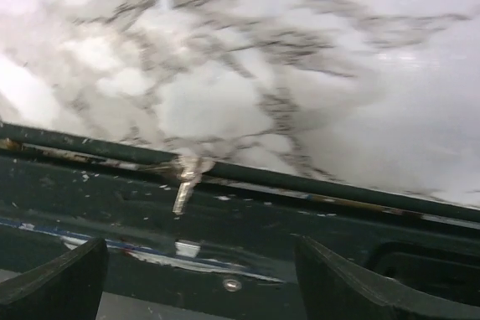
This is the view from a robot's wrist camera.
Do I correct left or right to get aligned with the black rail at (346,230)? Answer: right
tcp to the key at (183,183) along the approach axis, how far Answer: roughly 5.5 centimetres
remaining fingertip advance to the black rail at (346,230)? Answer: roughly 3.1 centimetres
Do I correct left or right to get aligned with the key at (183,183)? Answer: left
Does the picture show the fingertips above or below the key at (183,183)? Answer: below
